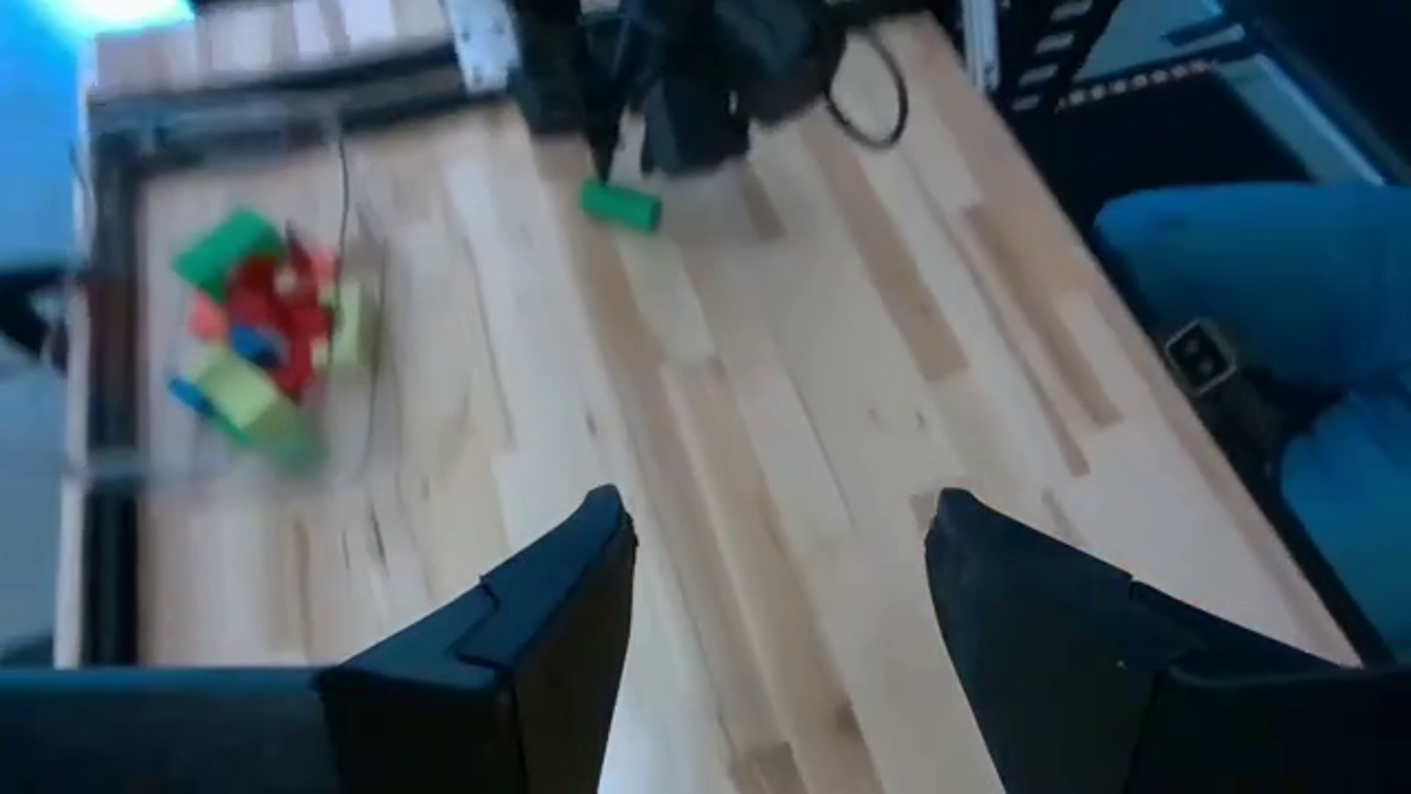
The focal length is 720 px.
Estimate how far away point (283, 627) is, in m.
0.441
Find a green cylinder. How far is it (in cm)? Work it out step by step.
Position in the image: (620, 206)
Edges: (580, 192), (660, 217)
Size in pixels = √((660 - 580)² + (217 - 192)²) = 84 px
True size ≈ 6.6 cm
Depth = focal length × true size / size in pixels = 720 × 6.6 / 84 = 56.6 cm
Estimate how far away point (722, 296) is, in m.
0.550
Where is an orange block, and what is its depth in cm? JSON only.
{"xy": [208, 320], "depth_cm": 48.8}
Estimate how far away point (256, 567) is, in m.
0.455
